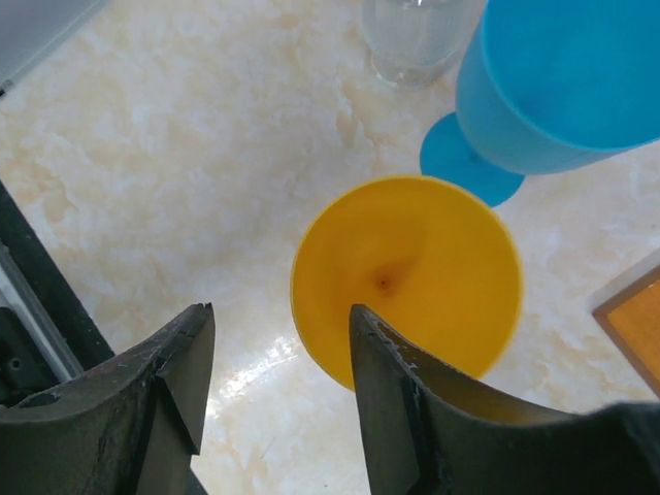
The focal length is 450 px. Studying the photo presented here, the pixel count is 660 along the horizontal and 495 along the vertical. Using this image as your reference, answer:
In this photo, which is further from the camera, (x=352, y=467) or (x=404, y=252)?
(x=352, y=467)

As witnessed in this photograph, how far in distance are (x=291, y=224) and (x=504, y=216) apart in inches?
5.98

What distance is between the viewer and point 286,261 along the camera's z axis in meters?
0.33

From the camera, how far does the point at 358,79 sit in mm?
337

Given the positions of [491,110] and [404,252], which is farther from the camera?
[404,252]

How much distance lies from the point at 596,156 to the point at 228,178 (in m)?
0.24

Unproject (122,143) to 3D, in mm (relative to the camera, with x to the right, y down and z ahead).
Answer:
(-168, -84, 346)

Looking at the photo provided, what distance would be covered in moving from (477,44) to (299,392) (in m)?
0.25

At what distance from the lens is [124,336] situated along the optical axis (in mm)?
336

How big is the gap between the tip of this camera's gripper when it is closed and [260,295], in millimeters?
188

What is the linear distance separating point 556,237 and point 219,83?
0.27 m

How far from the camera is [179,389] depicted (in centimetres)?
9.5

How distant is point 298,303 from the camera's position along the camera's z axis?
0.551 feet

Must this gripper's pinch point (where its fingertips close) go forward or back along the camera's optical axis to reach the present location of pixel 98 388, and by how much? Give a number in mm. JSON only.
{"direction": "back", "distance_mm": 73}

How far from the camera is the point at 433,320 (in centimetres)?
22.0

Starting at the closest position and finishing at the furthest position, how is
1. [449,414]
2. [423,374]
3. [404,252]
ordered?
[449,414], [423,374], [404,252]

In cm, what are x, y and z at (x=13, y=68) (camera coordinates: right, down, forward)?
(-27.7, -15.7, 36.5)

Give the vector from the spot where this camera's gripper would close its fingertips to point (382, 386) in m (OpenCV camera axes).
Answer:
(0.028, 0.008, -0.052)

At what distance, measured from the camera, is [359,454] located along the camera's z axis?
0.32 meters

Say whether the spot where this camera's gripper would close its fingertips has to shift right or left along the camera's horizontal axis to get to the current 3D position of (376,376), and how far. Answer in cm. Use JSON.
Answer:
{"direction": "right", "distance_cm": 2.8}

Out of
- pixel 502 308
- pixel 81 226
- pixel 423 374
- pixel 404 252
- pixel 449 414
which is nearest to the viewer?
pixel 449 414

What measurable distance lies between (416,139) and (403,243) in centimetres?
13.2

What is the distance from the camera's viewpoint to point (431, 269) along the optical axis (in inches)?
9.00

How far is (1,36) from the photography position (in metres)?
0.38

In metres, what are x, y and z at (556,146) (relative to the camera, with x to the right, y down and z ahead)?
(0.080, -0.036, 0.166)

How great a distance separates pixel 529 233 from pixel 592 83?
0.13m

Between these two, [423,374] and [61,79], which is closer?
[423,374]
